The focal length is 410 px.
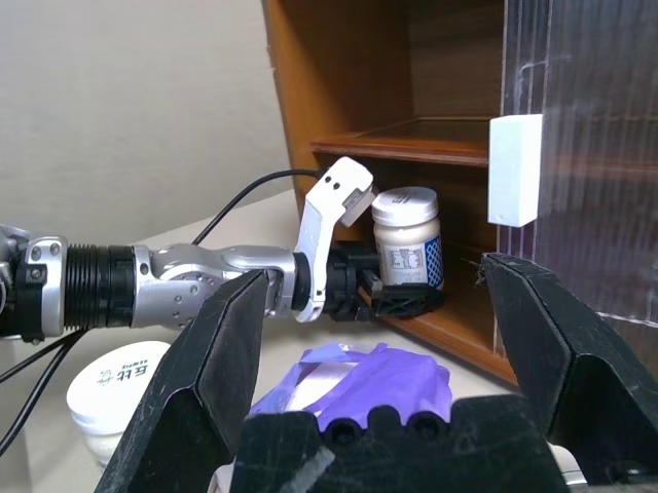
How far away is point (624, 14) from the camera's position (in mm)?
175

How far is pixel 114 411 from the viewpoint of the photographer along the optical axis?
175 mm

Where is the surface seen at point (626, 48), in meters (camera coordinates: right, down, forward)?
(0.134, -0.089, 0.177)

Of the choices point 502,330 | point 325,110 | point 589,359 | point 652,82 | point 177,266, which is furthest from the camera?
point 325,110

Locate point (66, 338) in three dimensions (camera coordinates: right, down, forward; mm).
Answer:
(-175, 62, 265)

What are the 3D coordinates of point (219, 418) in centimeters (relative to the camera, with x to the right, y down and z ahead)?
(-1.9, 3.1, 7.1)

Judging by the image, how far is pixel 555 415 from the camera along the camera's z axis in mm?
71

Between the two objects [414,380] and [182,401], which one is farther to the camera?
[414,380]

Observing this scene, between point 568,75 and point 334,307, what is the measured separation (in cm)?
20.5

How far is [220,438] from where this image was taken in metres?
0.071

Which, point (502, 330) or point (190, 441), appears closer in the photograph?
point (190, 441)

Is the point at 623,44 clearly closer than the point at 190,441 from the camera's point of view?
No

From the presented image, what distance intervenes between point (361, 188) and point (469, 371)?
154 mm

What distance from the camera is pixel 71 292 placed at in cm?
22.6

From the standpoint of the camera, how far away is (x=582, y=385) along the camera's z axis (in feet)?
0.221

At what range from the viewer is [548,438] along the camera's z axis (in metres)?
0.074

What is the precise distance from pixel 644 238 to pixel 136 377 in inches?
10.07

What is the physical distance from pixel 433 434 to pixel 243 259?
0.753 feet

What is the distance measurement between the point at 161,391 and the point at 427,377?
0.603 feet

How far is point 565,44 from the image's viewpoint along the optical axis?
0.628ft

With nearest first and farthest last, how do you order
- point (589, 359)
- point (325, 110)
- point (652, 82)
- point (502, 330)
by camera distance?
point (589, 359) → point (502, 330) → point (652, 82) → point (325, 110)

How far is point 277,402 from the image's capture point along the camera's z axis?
22.3 cm

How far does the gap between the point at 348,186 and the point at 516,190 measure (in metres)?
0.112
